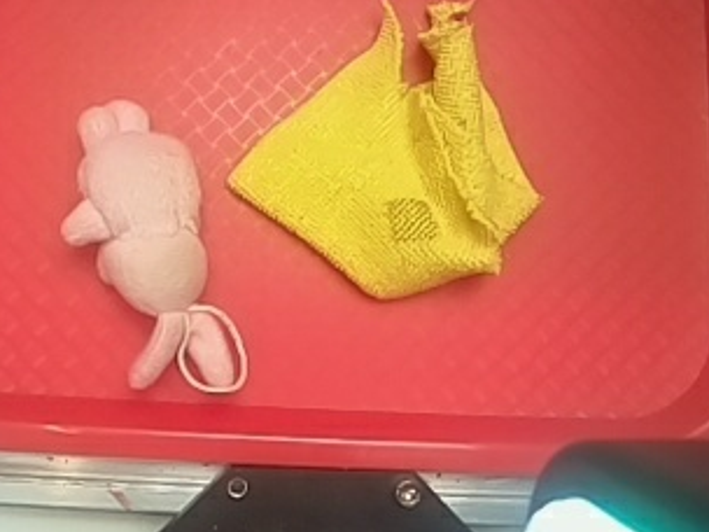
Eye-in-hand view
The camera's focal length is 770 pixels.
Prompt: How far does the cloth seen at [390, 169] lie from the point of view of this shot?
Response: roughly 30.3 centimeters

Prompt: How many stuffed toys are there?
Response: There is one stuffed toy.

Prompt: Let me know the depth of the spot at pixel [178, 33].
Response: roughly 29.9 centimeters

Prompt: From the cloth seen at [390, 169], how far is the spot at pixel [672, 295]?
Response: roughly 12.5 centimeters

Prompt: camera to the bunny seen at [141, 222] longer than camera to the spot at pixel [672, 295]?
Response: no

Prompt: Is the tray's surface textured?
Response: Yes, it has a patterned surface.

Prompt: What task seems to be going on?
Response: It looks like a gripper is about to pick up or move soft items on a tray.

